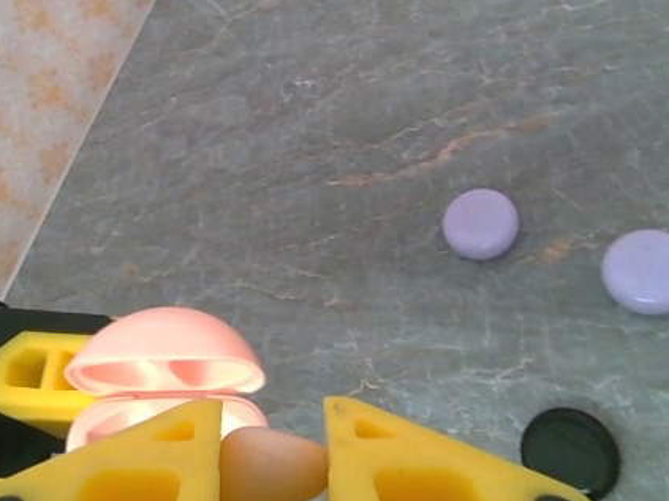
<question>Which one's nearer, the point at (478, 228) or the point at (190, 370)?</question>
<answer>the point at (190, 370)</answer>
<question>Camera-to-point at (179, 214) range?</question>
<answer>58.1 cm</answer>
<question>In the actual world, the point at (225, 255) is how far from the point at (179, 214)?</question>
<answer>8.1 cm</answer>
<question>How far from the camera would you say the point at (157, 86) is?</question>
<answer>68.1 cm</answer>
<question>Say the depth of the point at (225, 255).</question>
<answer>53.4 cm</answer>
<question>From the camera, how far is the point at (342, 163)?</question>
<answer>51.4 cm</answer>
